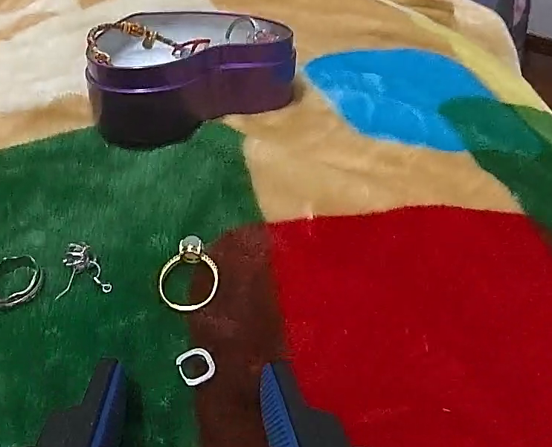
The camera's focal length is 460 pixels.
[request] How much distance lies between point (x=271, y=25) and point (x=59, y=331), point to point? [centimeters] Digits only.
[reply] 18.0
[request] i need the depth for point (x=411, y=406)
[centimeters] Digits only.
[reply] 11.5
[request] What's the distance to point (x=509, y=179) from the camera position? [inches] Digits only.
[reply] 7.2
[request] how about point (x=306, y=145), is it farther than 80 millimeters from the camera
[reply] Yes
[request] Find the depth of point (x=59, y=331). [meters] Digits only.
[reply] 0.123
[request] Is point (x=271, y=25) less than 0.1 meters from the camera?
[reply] No
